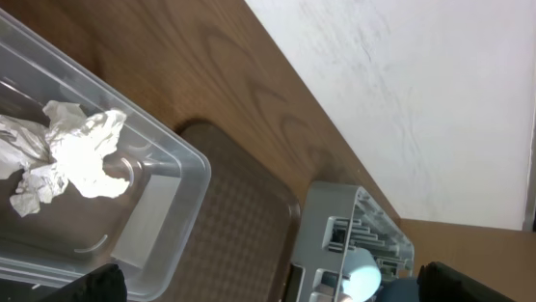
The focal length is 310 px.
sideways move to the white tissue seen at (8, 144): left: 187 millimeters
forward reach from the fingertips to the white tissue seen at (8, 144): 135 millimeters
